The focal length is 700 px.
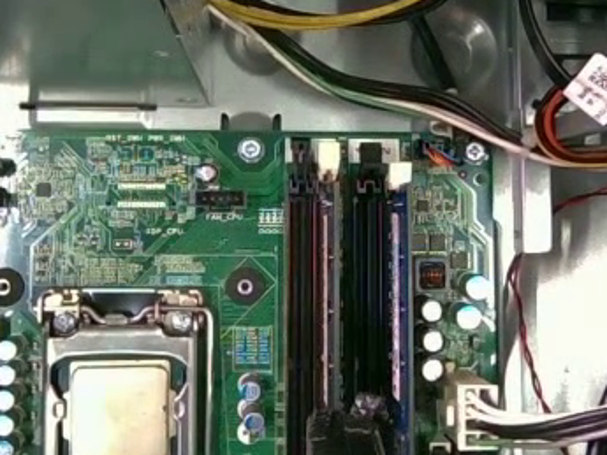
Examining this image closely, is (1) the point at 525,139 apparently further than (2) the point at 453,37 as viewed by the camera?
No

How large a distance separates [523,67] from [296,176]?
0.087 metres

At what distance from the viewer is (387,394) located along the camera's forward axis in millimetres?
220

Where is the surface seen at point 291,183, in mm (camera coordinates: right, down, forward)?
(-4, -14, 221)

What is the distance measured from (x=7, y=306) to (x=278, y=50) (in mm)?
116

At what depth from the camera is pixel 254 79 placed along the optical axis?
23.3cm

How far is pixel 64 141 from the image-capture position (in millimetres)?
220

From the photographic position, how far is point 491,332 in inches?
8.74

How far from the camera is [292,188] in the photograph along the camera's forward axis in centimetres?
22.1

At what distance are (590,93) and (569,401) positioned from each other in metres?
0.126

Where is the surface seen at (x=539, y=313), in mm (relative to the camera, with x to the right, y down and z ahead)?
(82, 30, 245)

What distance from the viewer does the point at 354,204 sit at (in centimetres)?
21.6

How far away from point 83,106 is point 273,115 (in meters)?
0.062

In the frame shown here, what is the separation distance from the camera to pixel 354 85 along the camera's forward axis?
0.725 ft

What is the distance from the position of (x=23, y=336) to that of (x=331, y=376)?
96mm

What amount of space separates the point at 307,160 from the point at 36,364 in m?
0.105

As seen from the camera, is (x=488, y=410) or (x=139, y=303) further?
(x=139, y=303)

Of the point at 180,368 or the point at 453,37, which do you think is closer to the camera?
the point at 180,368

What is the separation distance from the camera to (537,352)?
0.244 meters

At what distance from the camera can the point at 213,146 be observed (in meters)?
0.223

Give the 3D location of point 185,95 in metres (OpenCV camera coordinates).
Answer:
(-0.035, -0.040, 0.207)
